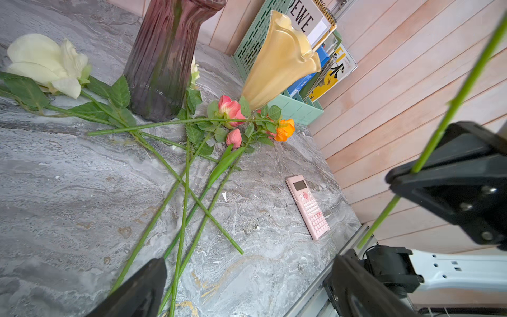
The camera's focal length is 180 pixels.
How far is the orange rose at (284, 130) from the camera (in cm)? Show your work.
Actual span ≈ 6.1 cm
Endpoints: (283, 141), (287, 120)
Apparent span = √((287 - 283)² + (141 - 120)²) = 21 px
Distance from the camera = focal length × actual span / apparent span = 180 × 6.1 / 21 = 52.3 cm
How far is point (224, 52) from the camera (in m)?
0.672
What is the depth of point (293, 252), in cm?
38.9
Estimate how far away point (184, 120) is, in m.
0.361
